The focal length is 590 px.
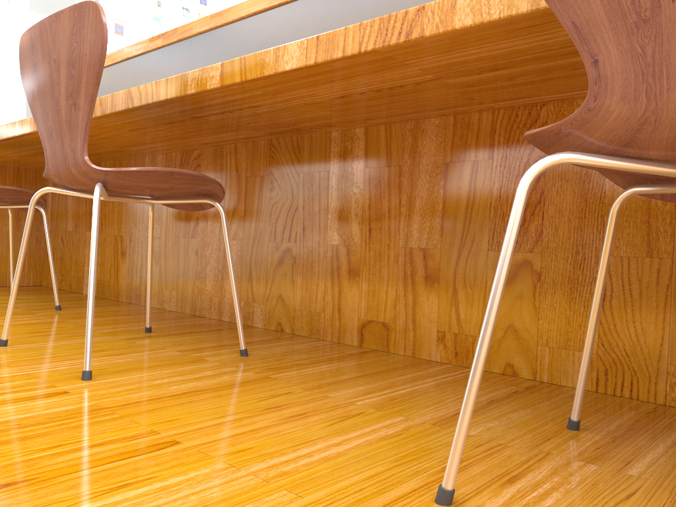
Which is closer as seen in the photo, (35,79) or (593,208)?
(593,208)

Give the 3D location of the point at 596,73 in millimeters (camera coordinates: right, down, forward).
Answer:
(236, -165, 535)

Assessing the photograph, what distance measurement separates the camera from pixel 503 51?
0.87m

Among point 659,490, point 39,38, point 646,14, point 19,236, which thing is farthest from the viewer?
point 19,236

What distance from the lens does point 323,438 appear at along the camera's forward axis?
30.8 inches

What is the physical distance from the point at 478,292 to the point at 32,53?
3.50 ft

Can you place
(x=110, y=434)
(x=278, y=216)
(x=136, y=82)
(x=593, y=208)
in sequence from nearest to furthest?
(x=110, y=434) < (x=593, y=208) < (x=278, y=216) < (x=136, y=82)

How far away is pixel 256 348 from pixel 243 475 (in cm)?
77

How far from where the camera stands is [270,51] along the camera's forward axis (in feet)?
3.44

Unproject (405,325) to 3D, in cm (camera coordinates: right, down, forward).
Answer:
(16, 17, 139)

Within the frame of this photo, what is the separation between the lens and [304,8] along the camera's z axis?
1.70 m

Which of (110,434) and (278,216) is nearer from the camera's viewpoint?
(110,434)

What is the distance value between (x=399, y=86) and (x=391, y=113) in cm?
23

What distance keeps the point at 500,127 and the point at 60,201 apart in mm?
2154

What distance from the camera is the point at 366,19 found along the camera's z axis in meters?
1.55

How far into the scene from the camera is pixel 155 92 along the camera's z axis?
130cm

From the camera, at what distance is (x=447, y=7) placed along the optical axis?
808 millimetres

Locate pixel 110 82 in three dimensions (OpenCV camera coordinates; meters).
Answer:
(-0.96, -0.72, 2.47)

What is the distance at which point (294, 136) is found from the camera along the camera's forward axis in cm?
165

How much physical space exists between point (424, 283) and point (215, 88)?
0.63 m

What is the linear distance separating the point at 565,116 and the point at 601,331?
420 millimetres

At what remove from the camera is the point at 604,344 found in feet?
3.59
